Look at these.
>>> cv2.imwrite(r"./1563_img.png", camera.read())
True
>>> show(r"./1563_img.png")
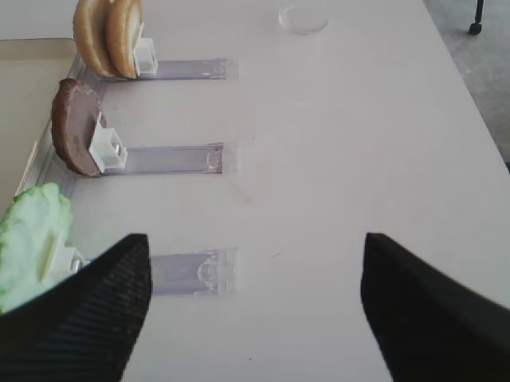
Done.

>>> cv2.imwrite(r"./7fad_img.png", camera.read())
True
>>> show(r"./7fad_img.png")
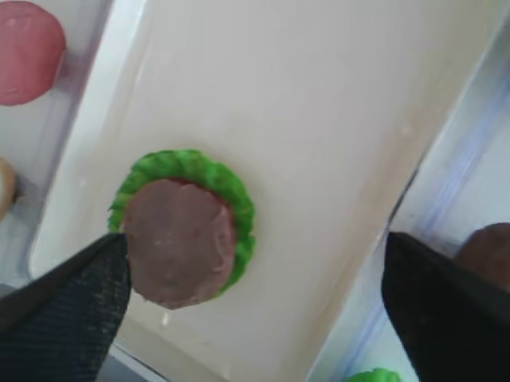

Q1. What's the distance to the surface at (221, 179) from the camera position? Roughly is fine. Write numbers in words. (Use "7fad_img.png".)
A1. eleven inches

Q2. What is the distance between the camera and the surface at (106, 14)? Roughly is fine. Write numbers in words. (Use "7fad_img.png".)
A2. twelve inches

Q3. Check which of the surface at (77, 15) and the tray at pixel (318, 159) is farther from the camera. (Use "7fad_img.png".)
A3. the surface at (77, 15)

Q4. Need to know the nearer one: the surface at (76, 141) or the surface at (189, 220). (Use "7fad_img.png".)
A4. the surface at (189, 220)

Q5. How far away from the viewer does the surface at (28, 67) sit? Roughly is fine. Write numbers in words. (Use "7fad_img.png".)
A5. twelve inches

